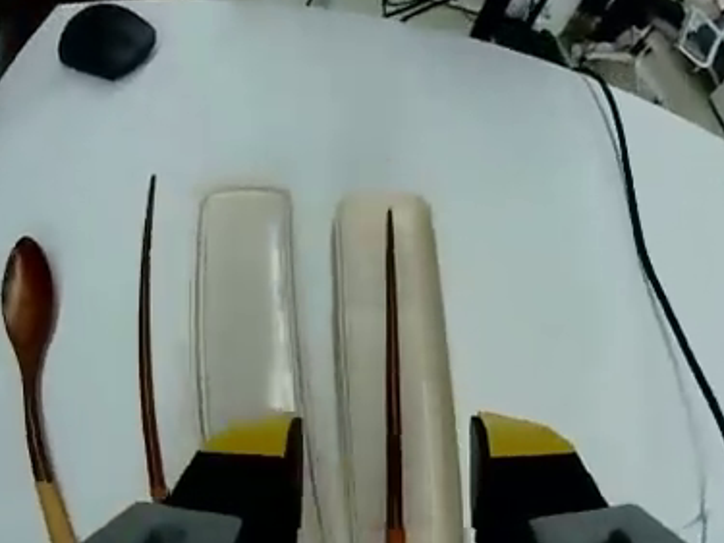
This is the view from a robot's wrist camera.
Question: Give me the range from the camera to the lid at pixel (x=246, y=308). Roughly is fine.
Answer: It's 20 centimetres away.

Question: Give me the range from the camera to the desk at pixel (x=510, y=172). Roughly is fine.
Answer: It's 27 centimetres away.

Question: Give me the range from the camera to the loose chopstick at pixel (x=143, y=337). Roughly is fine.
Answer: It's 19 centimetres away.

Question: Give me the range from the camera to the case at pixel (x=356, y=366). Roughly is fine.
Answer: It's 20 centimetres away.

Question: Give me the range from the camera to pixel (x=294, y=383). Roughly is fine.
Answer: It's 19 centimetres away.

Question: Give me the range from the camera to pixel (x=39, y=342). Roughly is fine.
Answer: It's 16 centimetres away.

